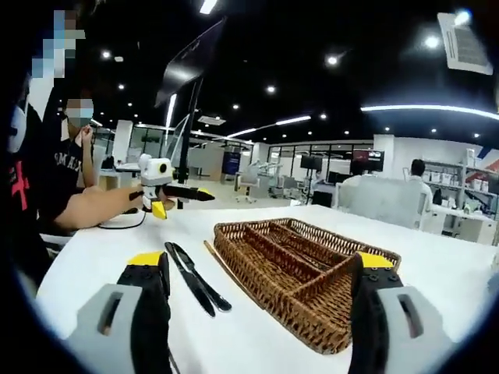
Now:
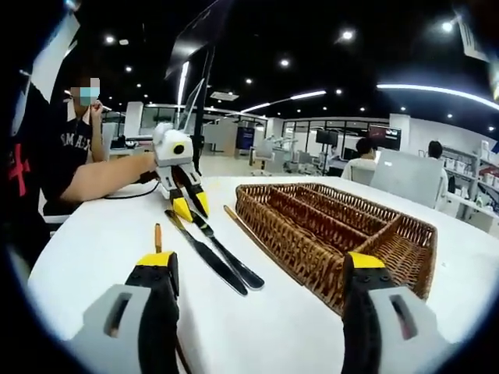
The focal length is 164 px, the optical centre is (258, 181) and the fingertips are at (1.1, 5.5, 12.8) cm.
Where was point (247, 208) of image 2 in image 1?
[222, 245]
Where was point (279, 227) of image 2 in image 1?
[245, 265]
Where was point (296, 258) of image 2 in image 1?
[258, 288]
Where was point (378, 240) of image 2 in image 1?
[335, 273]
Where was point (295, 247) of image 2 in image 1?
[257, 280]
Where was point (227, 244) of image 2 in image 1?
[204, 275]
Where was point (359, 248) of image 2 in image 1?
[313, 281]
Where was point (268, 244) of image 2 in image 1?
[238, 276]
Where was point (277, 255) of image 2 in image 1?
[244, 285]
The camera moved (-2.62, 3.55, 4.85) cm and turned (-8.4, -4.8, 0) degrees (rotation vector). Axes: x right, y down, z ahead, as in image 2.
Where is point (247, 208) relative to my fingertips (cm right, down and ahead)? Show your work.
Match in image 1: (222, 245)
Lens distortion: too large to triangulate
Estimated depth ≈ 27.9 cm
Right of the camera = (x - centre x) × depth / focal length = (247 - 258) × 27.9 / 164 = -1.9 cm
Down from the camera = (y - centre y) × depth / focal length = (208 - 181) × 27.9 / 164 = 4.6 cm
From the fingertips = (right, down, depth) - fingertips = (-1.9, 4.6, 27.9) - (1.1, 5.5, 12.8) = (-3.0, -0.9, 15.1) cm
Between the fingers? no
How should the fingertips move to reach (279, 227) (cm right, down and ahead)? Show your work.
Match in image 1: (245, 265)
Lens distortion: too large to triangulate
Estimated depth ≈ 19.9 cm
Right of the camera ≈ 2.7 cm
Down from the camera ≈ 5.8 cm
From the fingertips = (right, down, depth) - fingertips = (2.7, 5.8, 19.9) - (1.1, 5.5, 12.8) = (1.6, 0.3, 7.1) cm
Between the fingers? no
